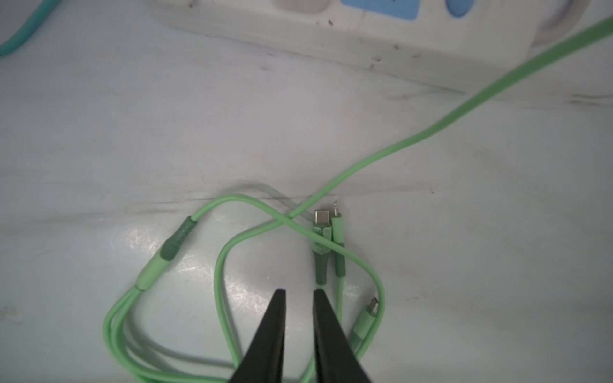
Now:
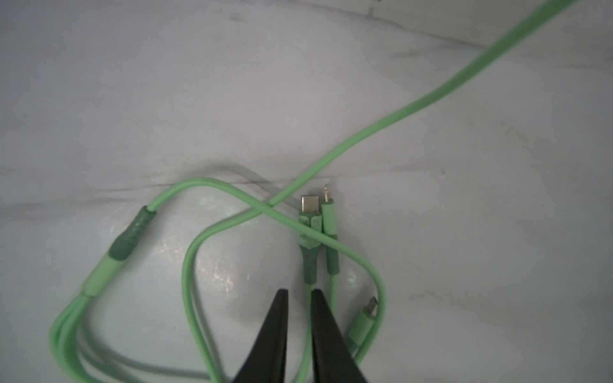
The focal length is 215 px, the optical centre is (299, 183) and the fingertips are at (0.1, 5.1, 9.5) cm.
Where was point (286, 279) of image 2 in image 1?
[301, 280]
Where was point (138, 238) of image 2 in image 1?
[181, 243]
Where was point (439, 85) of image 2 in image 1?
[429, 122]
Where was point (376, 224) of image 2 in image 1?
[377, 234]
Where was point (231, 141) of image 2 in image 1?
[258, 164]
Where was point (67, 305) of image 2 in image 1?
[120, 298]
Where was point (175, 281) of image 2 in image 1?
[208, 280]
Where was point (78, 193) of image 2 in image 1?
[131, 205]
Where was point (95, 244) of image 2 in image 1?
[143, 248]
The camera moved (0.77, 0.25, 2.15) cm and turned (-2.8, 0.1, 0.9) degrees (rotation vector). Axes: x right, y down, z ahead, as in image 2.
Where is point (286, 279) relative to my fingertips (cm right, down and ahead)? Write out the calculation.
In image 1: (301, 280)
Lens distortion: small
Without the rotation = (301, 280) rotated by (2.8, -0.1, -0.9) degrees = (302, 268)
Disparity in x = 302 - 286 = 16 px
Pixels from centre = 302 - 299 = 3 px
Depth = (focal length * move right - pixels from centre * move ahead) / disparity = (215 * 0.77 - 3 * 2.15) / 16 = (165.55 - 6.45) / 16 = 159.1 / 16 = 9.9 cm
Right of the camera: about -0.6 cm
Down from the camera: about 4.2 cm
Offset = (right, down, depth) - fingertips = (-0.6, 4.2, 9.9) - (0.1, 5.1, 9.5) = (-0.7, -0.9, 0.4) cm
Between the fingers? maybe
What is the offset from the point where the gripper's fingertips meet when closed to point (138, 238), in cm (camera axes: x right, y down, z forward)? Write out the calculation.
In image 1: (181, 243)
Lens distortion: small
Without the rotation = (181, 243) rotated by (2.8, -0.1, -0.9) degrees = (183, 234)
Disparity in x = 183 - 138 = 45 px
Pixels from centre = 183 - 299 = -116 px
Depth = (focal length * move right - pixels from centre * move ahead) / disparity = (215 * 0.77 - (-116) * 2.15) / 45 = (165.55 - (-249.4)) / 45 = 414.95 / 45 = 9.2 cm
Right of the camera: about -6.9 cm
Down from the camera: about 2.2 cm
Offset = (right, down, depth) - fingertips = (-6.9, 2.2, 9.2) - (0.1, 5.1, 9.5) = (-7.0, -2.9, -0.3) cm
Between the fingers? no
